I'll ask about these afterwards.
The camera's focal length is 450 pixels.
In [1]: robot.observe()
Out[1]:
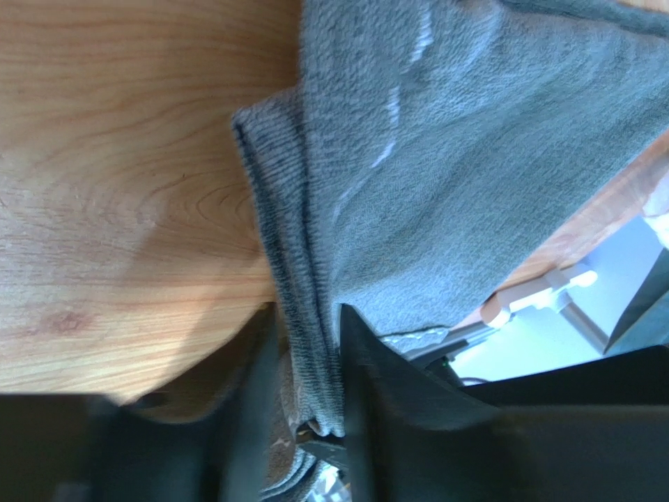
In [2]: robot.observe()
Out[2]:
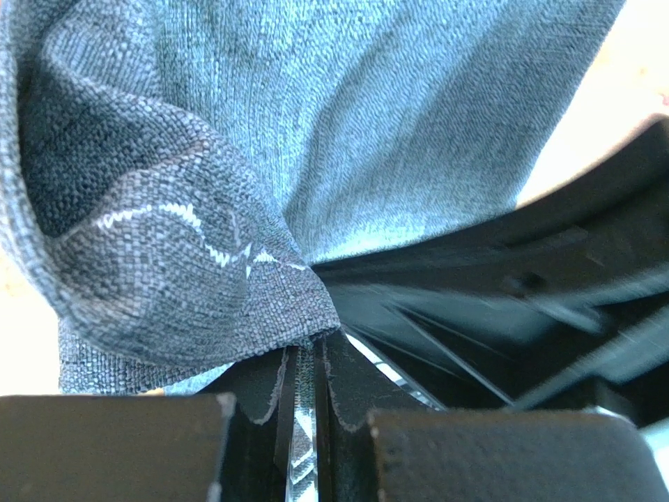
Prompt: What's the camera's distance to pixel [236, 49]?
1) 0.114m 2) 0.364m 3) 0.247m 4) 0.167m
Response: 1) 0.114m

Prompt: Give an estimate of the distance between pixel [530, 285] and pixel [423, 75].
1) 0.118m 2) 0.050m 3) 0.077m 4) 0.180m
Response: 3) 0.077m

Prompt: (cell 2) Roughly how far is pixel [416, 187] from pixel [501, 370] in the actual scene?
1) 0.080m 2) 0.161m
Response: 1) 0.080m

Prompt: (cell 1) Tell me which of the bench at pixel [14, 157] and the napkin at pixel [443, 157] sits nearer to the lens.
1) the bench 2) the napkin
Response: 1) the bench

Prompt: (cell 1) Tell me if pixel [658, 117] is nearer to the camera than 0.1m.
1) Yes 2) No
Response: 2) No

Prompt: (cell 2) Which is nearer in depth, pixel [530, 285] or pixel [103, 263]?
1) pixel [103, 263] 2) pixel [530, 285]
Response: 1) pixel [103, 263]

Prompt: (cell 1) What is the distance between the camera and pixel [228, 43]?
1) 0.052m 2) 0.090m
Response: 2) 0.090m

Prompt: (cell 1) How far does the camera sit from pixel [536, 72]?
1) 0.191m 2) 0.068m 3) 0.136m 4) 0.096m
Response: 3) 0.136m

